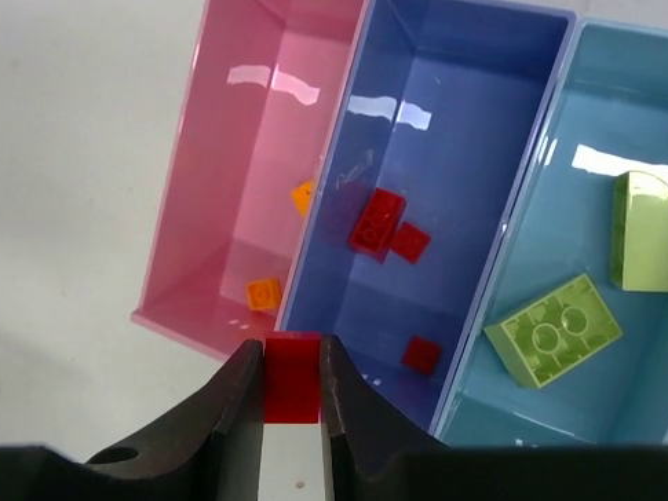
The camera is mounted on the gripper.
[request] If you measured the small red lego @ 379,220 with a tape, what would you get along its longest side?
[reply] 3.3 centimetres
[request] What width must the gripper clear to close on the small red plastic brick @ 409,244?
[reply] 1.6 centimetres
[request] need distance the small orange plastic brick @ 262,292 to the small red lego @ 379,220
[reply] 7.8 centimetres
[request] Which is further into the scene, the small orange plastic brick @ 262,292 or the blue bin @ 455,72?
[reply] the small orange plastic brick
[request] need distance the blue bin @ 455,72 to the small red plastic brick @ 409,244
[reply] 8.6 centimetres
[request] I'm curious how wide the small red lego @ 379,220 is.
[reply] 1.9 centimetres
